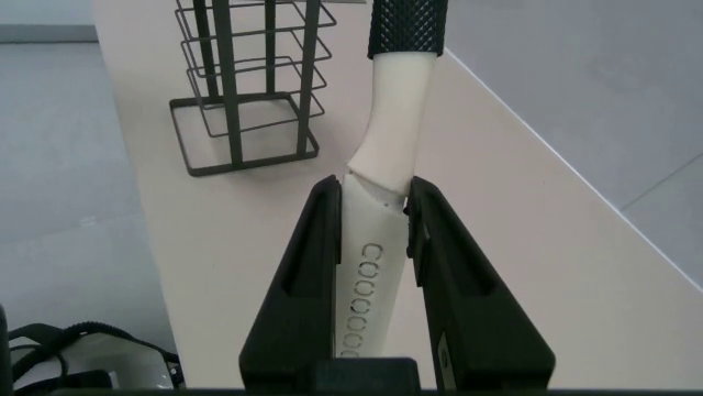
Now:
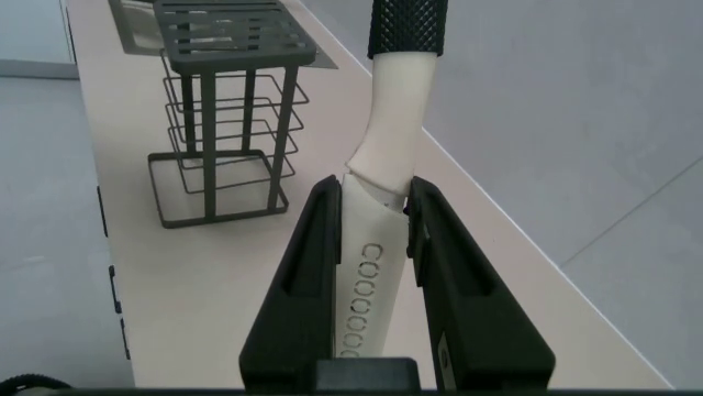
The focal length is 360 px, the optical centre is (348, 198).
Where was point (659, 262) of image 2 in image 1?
out of view
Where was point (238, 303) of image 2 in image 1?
[271, 250]
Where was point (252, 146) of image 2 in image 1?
[276, 88]
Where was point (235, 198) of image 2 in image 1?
[262, 144]
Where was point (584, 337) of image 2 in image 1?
[647, 284]
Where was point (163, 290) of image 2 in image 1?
[194, 239]
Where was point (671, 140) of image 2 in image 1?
out of view
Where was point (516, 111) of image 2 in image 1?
[575, 32]
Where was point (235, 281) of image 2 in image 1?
[267, 228]
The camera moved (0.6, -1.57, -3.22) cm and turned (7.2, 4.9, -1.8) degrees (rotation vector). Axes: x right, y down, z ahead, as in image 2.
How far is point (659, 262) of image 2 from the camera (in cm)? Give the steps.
Same point in image 1: out of view, so can't triangulate
Depth ≈ 42.7 cm
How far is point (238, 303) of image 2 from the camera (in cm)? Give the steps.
Same point in image 1: (271, 250)
Lens distortion: small
Without the rotation = (271, 250) rotated by (-7.2, -4.9, 1.8) degrees = (233, 296)
Parallax in y = 296 − 303 = -7 px, too small to triangulate
Depth ≈ 36.4 cm
